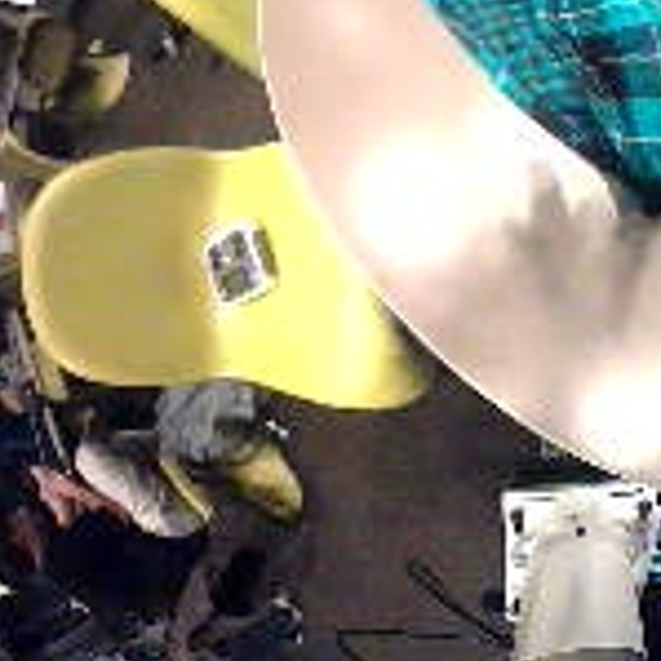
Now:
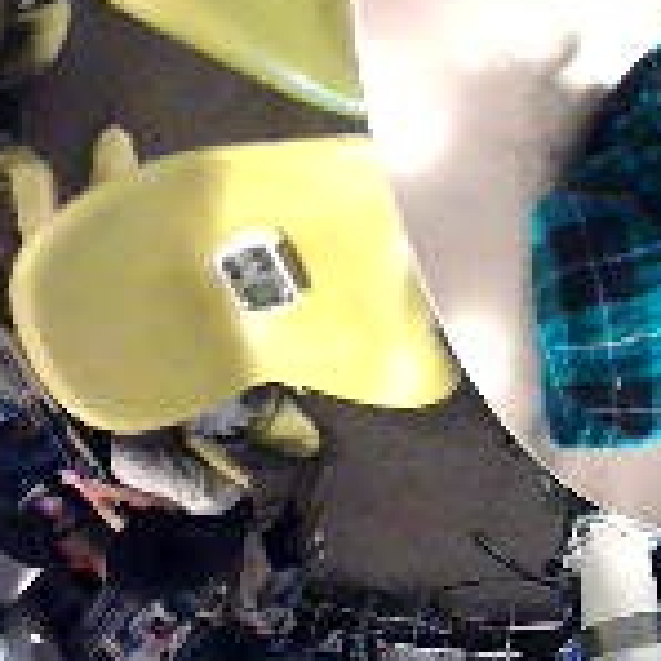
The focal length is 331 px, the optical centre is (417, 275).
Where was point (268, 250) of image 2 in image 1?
[245, 237]
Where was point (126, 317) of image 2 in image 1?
[111, 271]
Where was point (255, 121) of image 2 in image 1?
hidden
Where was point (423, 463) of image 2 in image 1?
[410, 532]
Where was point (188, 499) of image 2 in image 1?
[143, 511]
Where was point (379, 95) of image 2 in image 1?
[269, 5]
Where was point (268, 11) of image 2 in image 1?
[244, 8]
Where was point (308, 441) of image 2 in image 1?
[287, 495]
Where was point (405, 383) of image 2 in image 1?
[361, 381]
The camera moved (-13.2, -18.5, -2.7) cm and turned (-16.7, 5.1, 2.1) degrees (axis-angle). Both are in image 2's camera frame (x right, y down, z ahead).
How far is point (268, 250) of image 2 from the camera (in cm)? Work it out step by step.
Same point in image 1: (245, 237)
Lens distortion: too large to triangulate
Depth: about 54.8 cm
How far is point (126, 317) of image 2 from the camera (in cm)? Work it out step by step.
Same point in image 1: (111, 271)
Lens distortion: too large to triangulate
Depth: about 43.5 cm
